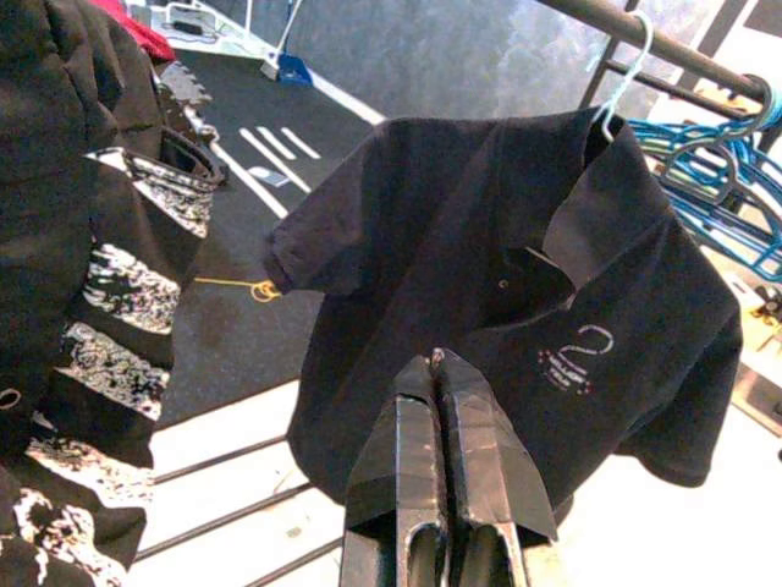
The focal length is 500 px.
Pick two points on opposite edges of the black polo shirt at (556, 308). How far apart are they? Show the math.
Physical size ≈ 46.2 cm
Opposite edges: (318, 320), (733, 300)
Size in pixels = √((733 - 318)² + (320 - 300)²) = 415 px
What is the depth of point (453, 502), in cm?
6.9
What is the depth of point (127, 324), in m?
0.308
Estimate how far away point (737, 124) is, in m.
0.551
